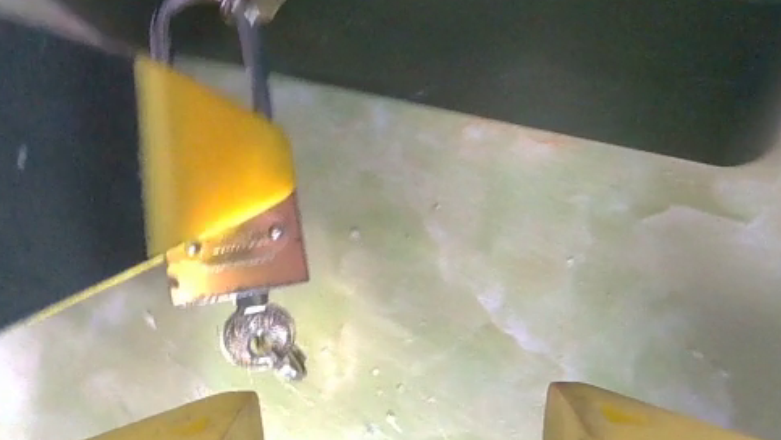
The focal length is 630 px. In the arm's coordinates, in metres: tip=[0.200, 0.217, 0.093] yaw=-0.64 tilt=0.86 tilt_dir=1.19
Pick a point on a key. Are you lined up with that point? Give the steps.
Key: pixel (261, 338)
Where the gripper would land if lowered straight down: (490, 420)
Offset right in the image ≈ -0.039 m
Offset up in the image ≈ 0.017 m
Image right, in the arm's axes = (cos(yaw), sin(yaw)) = (cos(-0.64), sin(-0.64)) = (0.802, -0.597)
Image up, in the arm's axes = (-sin(yaw), cos(yaw)) = (0.597, 0.802)
Move = offset right × image right + offset up × image up = -0.039 × (0.802, -0.597) + 0.017 × (0.597, 0.802) = (-0.021, 0.037) m
Target = tip + move = (0.200, 0.217) + (-0.021, 0.037) = (0.179, 0.254) m
Length of the move = √((-0.021)² + 0.037²) = 0.043 m
Lined up (within 0.02 m)? 0.043 ≥ 0.02, so no
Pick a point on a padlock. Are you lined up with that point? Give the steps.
Padlock: pixel (254, 254)
Where the gripper would land if lowered straight down: (490, 420)
Offset right in the image ≈ -0.038 m
Offset up in the image ≈ 0.034 m
Image right, in the arm's axes = (cos(yaw), sin(yaw)) = (cos(-0.64), sin(-0.64)) = (0.802, -0.597)
Image up, in the arm's axes = (-sin(yaw), cos(yaw)) = (0.597, 0.802)
Move = offset right × image right + offset up × image up = -0.038 × (0.802, -0.597) + 0.034 × (0.597, 0.802) = (-0.010, 0.050) m
Target = tip + move = (0.200, 0.217) + (-0.010, 0.050) = (0.190, 0.267) m
Length of the move = √((-0.010)² + 0.050²) = 0.051 m
Lined up (within 0.02 m)? 0.051 ≥ 0.02, so no
